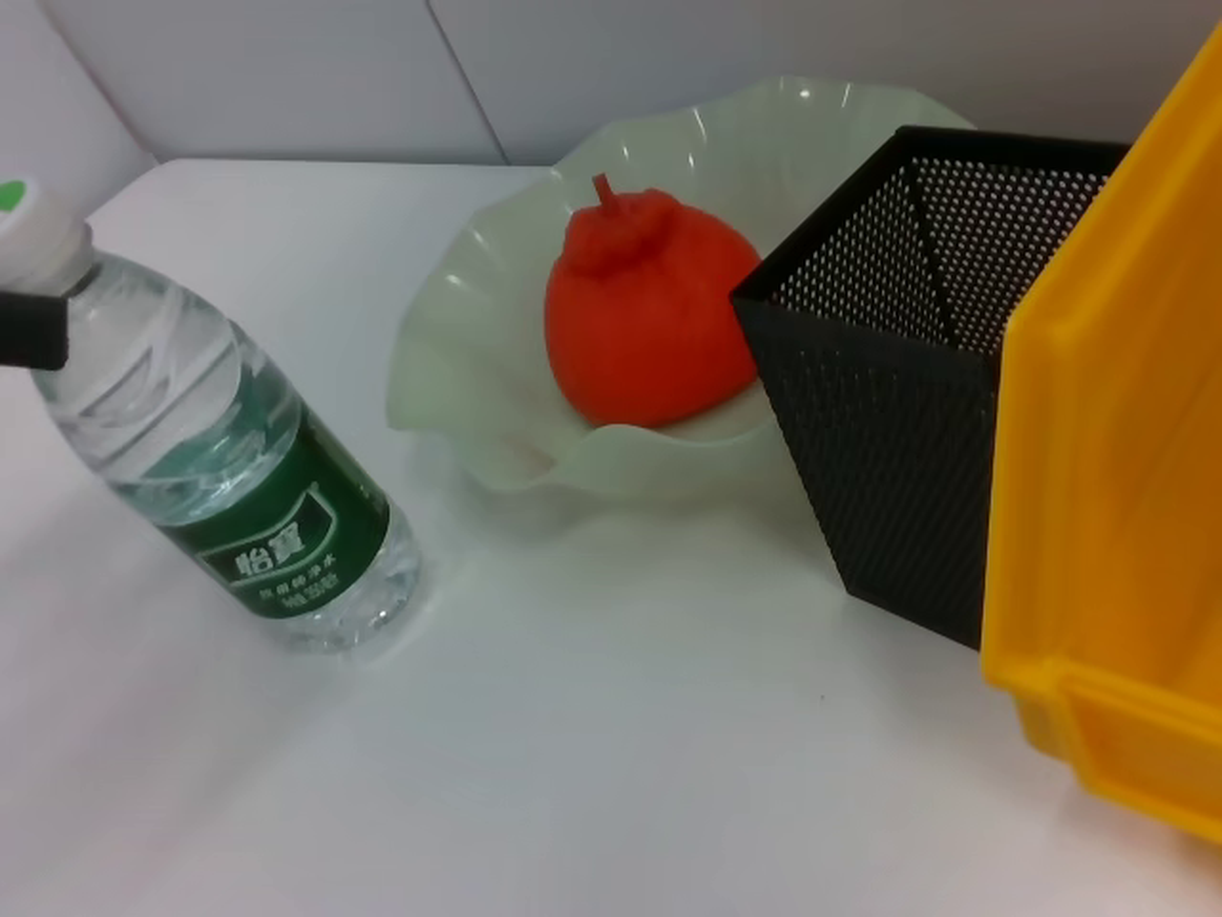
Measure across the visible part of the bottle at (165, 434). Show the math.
True size ≈ 5.7 cm
Edges: (113, 490), (253, 342)
Size in the image = √((253 − 113)² + (490 − 342)²) = 204 px
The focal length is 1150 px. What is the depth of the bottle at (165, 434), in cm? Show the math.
Distance from the camera = focal length × true size ÷ size in the image = 1150 × 5.7 ÷ 204 = 32.1 cm
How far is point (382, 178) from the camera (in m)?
0.70
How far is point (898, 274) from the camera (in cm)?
30.6
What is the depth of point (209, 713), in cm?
40.3
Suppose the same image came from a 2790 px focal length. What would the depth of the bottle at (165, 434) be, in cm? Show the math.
Distance from the camera = focal length × true size ÷ size in the image = 2790 × 5.7 ÷ 204 = 78.0 cm
